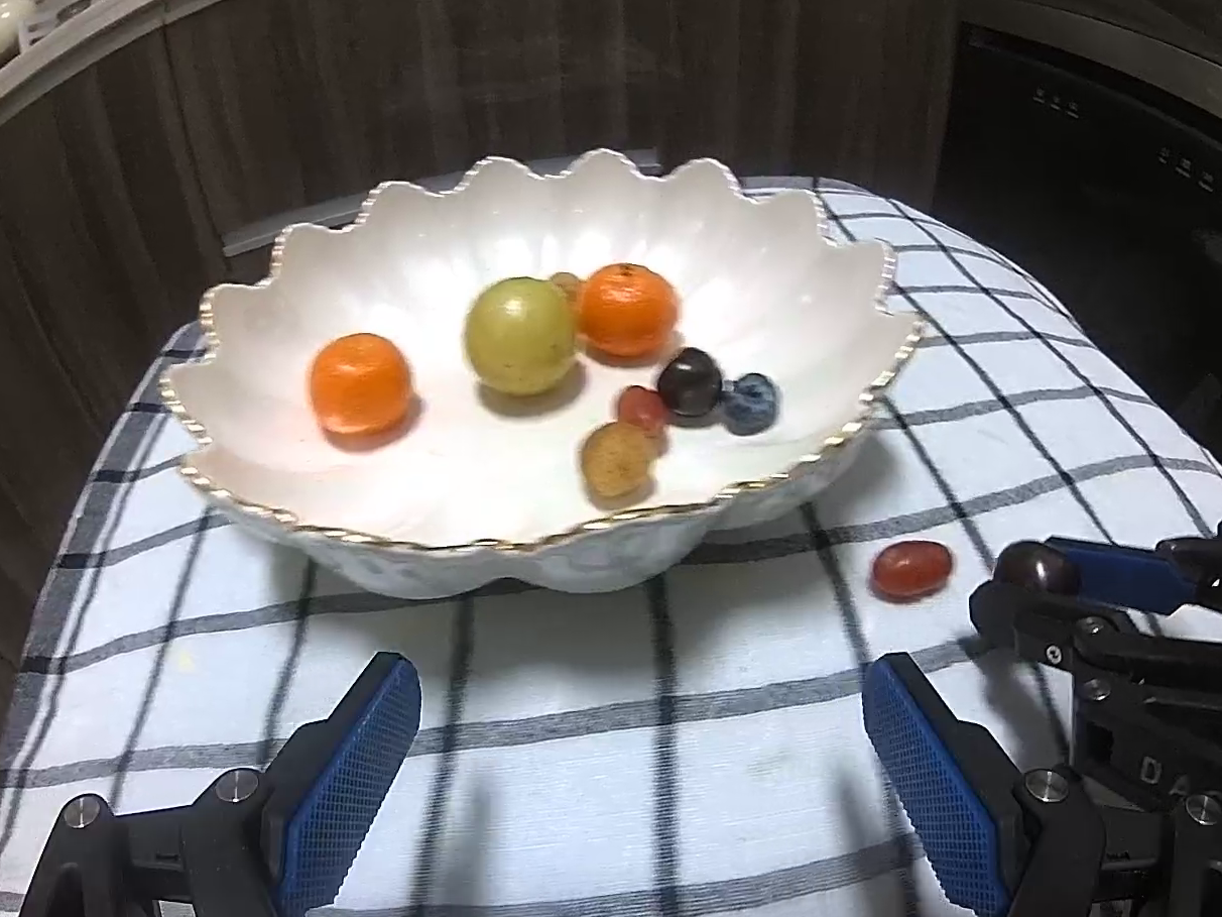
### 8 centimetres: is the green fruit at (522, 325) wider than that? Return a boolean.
false

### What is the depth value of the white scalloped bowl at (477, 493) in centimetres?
21.4

